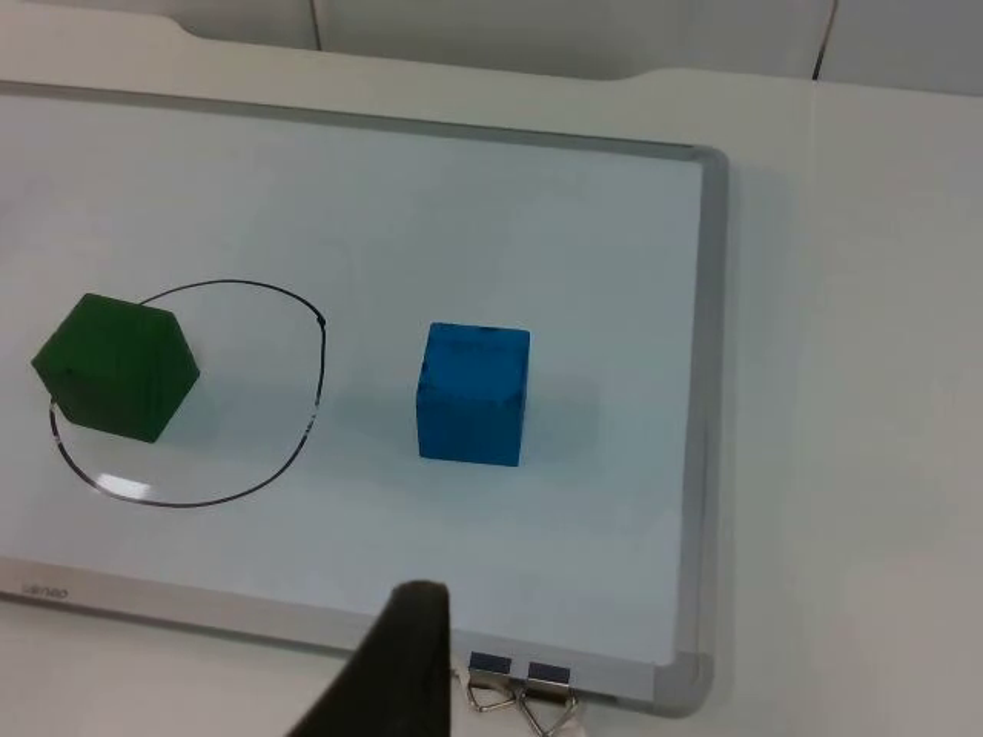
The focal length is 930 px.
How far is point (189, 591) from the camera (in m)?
0.429
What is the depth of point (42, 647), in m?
0.415
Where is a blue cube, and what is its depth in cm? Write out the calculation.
Pixel: (476, 367)
Edge pixels: (465, 461), (477, 327)
Span in the image = sqrt((477 - 465)**2 + (461 - 327)**2) = 135 px
Physical span ~ 6.8 cm
Distance from the camera = focal length * physical span / span in the image = 930 * 6.8 / 135 = 46.8 cm
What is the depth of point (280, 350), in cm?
52.4
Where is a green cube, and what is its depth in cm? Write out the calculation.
Pixel: (117, 369)
Edge pixels: (78, 424), (156, 308)
Span in the image = sqrt((156 - 78)**2 + (424 - 308)**2) = 140 px
Physical span ~ 7.3 cm
Distance from the camera = focal length * physical span / span in the image = 930 * 7.3 / 140 = 48.5 cm
